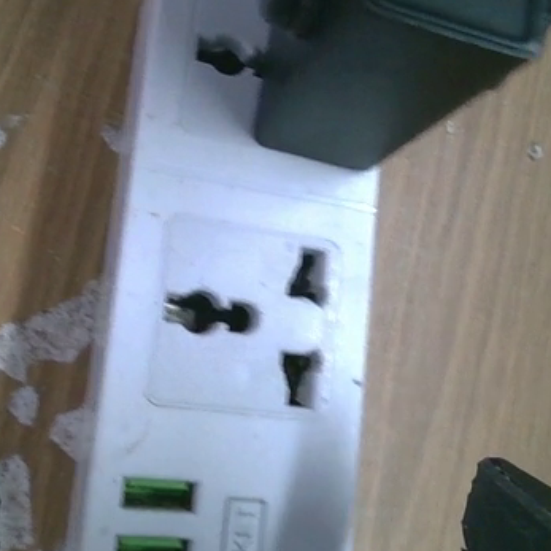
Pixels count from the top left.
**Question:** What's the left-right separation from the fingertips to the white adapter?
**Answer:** 2 mm left

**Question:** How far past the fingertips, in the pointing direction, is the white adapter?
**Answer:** roughly 10 mm

